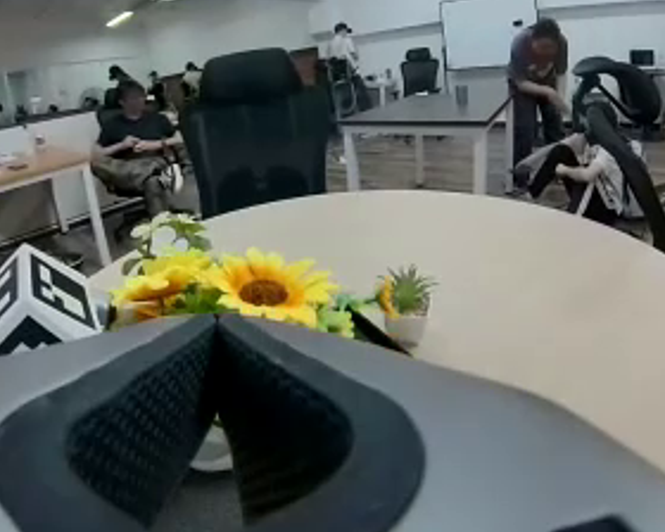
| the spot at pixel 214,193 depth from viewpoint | 1.17m |
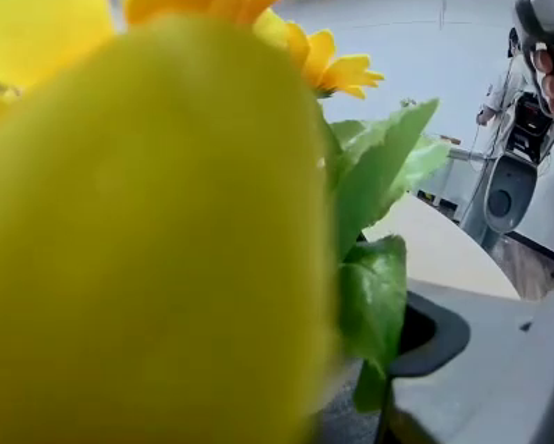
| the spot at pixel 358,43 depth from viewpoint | 2.39m |
